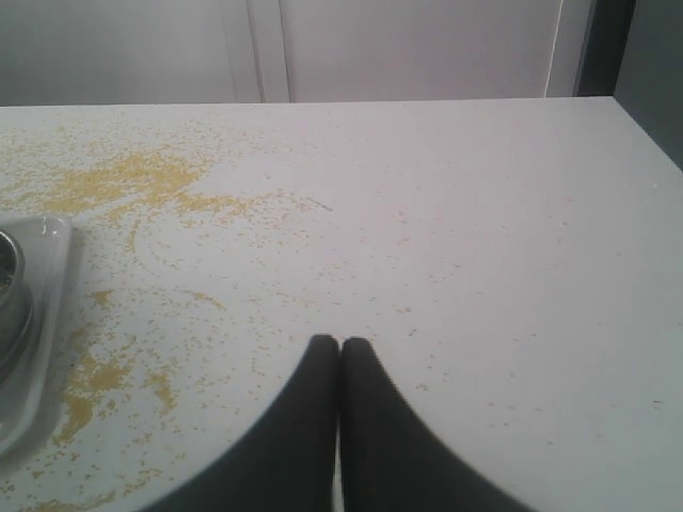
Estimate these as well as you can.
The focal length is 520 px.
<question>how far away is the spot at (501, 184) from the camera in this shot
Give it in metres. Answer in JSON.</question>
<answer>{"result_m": 0.53}</answer>
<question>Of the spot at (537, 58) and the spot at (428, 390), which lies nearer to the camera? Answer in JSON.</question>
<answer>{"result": "spot at (428, 390)"}</answer>
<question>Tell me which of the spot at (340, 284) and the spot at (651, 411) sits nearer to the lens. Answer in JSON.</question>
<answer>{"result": "spot at (651, 411)"}</answer>
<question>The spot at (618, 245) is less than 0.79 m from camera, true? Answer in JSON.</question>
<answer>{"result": true}</answer>
